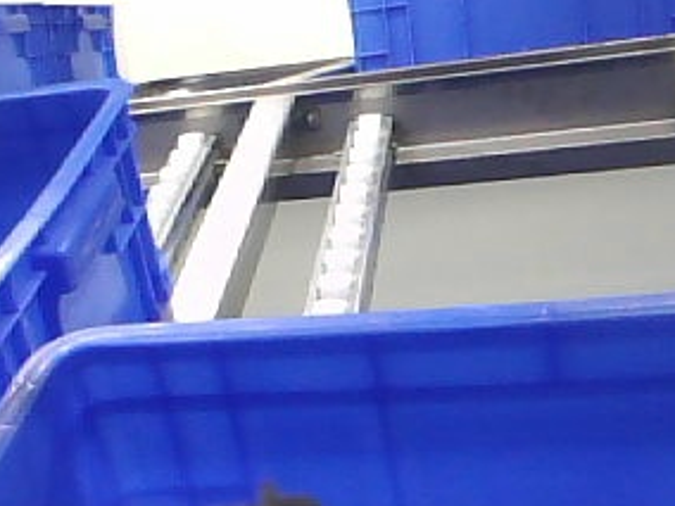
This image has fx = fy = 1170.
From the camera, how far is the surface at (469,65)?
114.1 cm
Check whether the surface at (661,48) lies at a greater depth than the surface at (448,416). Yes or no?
Yes
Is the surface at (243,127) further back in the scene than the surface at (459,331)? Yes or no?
Yes
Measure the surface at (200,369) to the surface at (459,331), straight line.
10.9 cm
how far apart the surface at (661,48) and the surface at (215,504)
73.7 cm
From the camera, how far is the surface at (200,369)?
48.7 cm
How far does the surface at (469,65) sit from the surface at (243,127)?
22.4 cm
